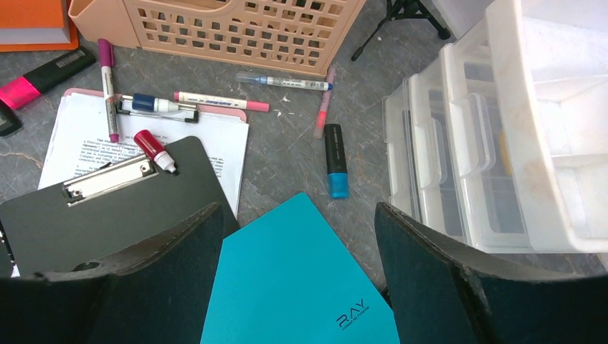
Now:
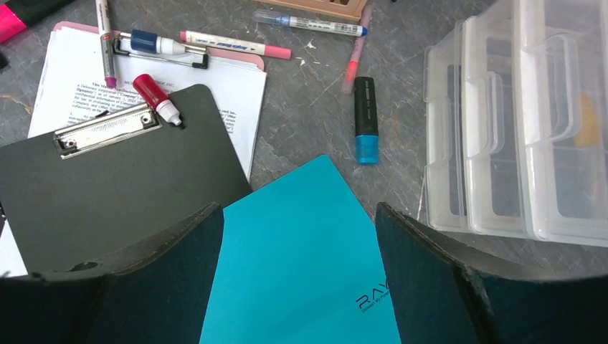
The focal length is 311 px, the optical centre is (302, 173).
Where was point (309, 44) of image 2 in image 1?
[284, 98]
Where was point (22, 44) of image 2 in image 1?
[35, 108]
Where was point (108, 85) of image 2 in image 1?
[111, 140]
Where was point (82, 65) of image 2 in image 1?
[88, 124]
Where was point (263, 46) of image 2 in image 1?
[245, 102]
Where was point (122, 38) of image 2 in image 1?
[123, 100]
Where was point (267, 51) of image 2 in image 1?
[249, 106]
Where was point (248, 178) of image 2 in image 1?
[235, 215]
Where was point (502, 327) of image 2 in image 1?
on the gripper
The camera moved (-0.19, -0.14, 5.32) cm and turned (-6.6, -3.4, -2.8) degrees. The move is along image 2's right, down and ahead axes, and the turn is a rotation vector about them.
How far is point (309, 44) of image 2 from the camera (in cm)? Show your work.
In image 1: (284, 98)
Lens distortion: small
Corrected for the turn = (284, 98) rotated by (6.6, 3.4, 2.8) degrees = (307, 59)
Parallax in y = 59 − 44 = 15 px
Pixels from centre = 59 − 173 = -114 px
Depth = (focal length × move down − pixels from centre × move ahead) ÷ parallax = (311 × (-0.14) − (-114) × 5.32) ÷ 15 = (-43.54 − (-606.48)) ÷ 15 = 562.94 ÷ 15 = 37.5 cm
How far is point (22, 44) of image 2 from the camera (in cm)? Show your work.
In image 1: (35, 108)
Lens distortion: small
Corrected for the turn = (35, 108) rotated by (6.6, 3.4, 2.8) degrees = (62, 61)
Parallax in x = 62 − 22 = 40 px
Pixels from centre = 62 − 302 = -240 px
Depth = (focal length × move right − pixels from centre × move ahead) ÷ parallax = (311 × (-0.19) − (-240) × 5.32) ÷ 40 = (-59.09 − (-1276.8)) ÷ 40 = 1217.71 ÷ 40 = 30.4 cm
